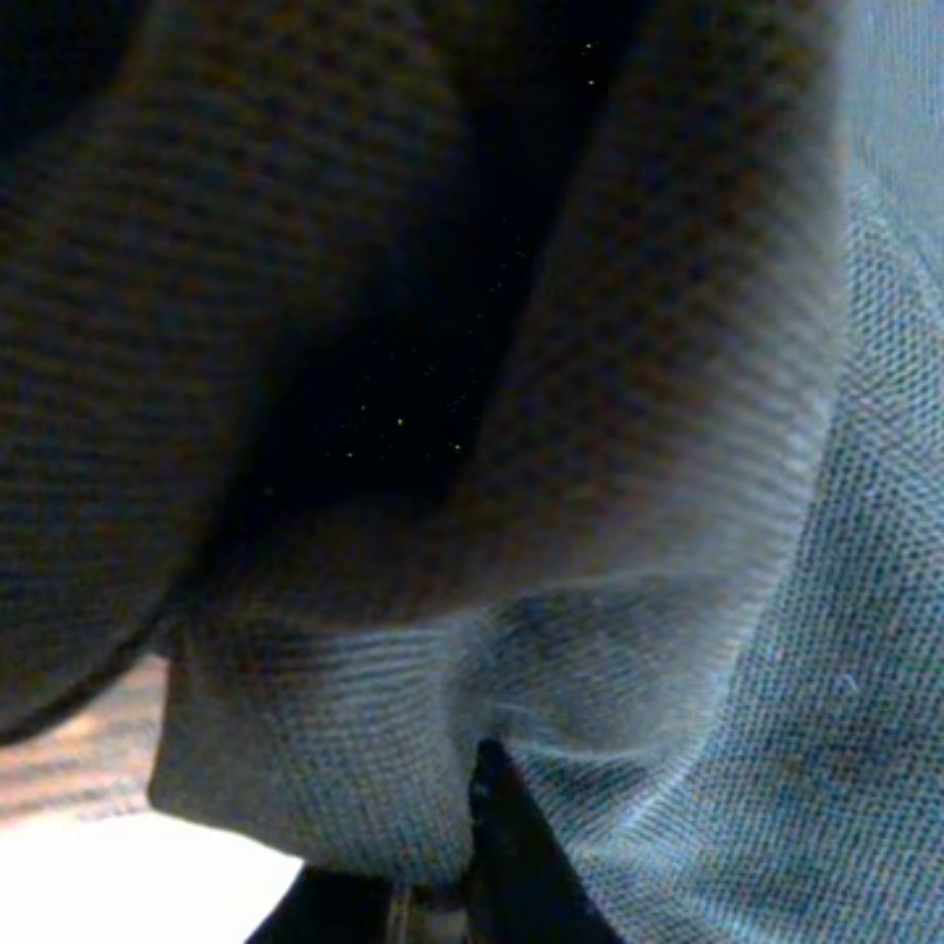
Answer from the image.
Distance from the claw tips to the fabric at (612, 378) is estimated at 2 inches.
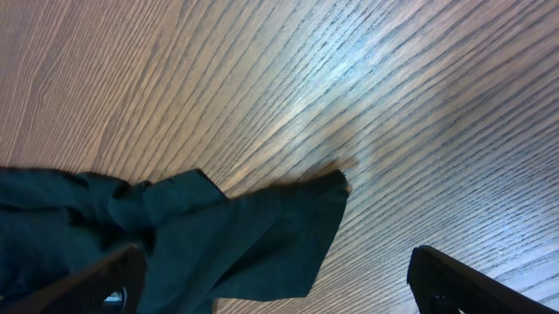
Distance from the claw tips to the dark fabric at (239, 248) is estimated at 6 inches.
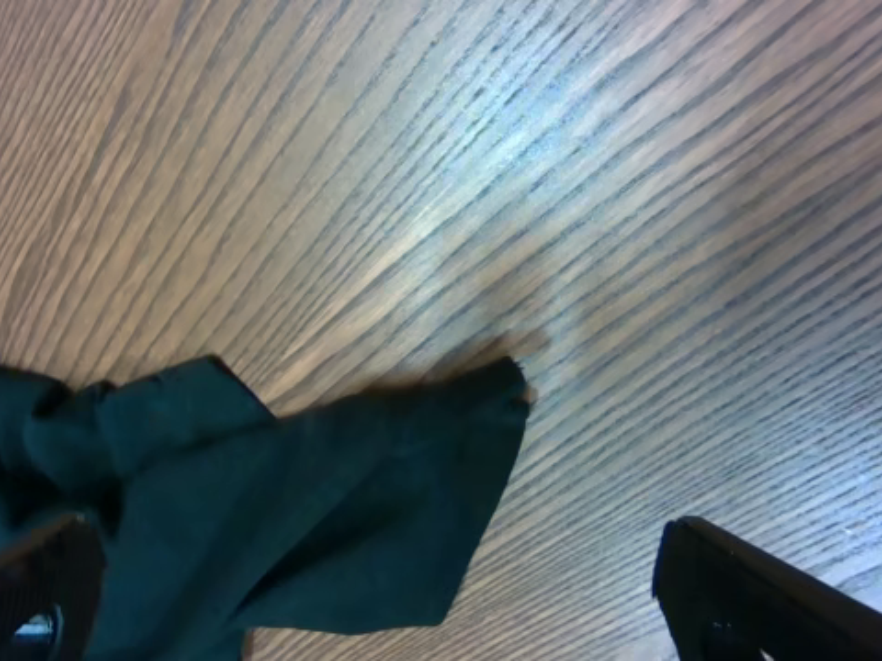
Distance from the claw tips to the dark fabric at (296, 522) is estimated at 6 inches.
